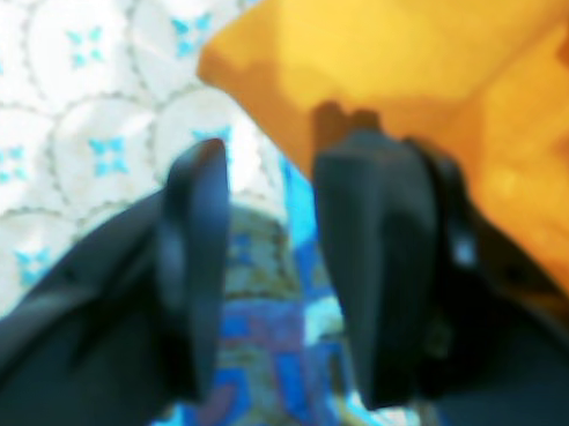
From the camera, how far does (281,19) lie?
0.508ft

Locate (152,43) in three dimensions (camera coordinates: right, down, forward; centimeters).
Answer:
(-3.4, -4.4, 16.3)

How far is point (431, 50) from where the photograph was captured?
0.150 metres

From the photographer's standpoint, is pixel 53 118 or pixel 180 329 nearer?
pixel 180 329

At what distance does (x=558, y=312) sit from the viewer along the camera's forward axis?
76 millimetres

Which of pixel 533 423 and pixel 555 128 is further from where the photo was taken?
pixel 555 128

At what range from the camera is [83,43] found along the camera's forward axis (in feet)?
0.540

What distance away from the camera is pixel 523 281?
0.085 m

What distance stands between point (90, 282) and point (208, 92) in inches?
3.55

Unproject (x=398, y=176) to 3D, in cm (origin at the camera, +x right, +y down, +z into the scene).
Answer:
(1.6, -0.5, 8.7)

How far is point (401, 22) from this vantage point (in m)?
0.150

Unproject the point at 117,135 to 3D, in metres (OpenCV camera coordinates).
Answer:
(-0.044, -0.020, 0.168)

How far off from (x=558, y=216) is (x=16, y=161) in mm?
144

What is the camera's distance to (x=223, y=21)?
160 mm

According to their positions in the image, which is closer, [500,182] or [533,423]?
[533,423]

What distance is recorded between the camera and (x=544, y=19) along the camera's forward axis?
0.147 metres

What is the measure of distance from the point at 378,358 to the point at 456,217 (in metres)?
0.023

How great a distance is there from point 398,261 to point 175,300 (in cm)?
3.2

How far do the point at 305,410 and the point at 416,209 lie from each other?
11.1 cm

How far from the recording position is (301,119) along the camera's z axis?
0.159 meters
